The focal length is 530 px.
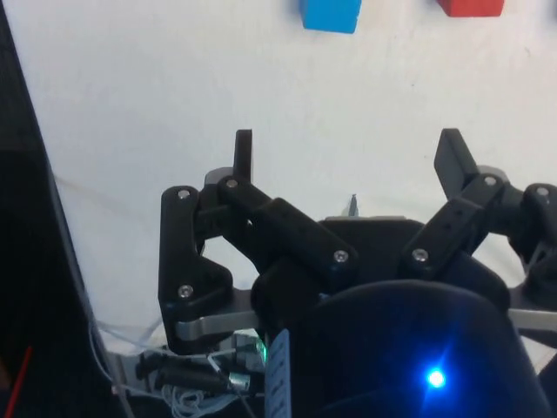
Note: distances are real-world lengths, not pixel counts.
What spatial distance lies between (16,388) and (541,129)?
3.339 feet

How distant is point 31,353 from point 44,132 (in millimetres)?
659

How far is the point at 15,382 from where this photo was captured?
1.044 metres

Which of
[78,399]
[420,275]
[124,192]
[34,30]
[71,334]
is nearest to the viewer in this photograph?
[420,275]

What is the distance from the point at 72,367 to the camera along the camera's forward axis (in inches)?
42.67

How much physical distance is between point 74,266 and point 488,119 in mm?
592

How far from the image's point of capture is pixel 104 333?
34.48 inches

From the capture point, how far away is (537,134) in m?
0.640

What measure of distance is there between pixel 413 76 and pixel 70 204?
45.2 centimetres

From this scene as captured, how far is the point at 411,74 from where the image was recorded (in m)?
0.583

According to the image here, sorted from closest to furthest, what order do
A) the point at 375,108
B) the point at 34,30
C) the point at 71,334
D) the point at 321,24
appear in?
the point at 321,24, the point at 34,30, the point at 375,108, the point at 71,334

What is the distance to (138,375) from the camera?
3.155 ft

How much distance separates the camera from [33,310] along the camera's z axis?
116.9cm

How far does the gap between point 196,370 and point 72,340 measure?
342mm

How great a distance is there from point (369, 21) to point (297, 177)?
209 millimetres

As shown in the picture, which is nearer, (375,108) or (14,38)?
(14,38)

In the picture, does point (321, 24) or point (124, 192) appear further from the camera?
point (124, 192)

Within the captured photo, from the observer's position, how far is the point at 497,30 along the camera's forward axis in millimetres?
553

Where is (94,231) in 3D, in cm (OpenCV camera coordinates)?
(-25.3, 1.7, 72.3)

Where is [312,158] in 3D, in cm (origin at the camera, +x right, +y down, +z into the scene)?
(3.9, -7.5, 65.3)

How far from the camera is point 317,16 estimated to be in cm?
48.5

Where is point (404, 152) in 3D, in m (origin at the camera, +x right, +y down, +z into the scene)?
(0.152, -0.081, 0.652)

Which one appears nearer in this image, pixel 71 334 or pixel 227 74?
pixel 227 74
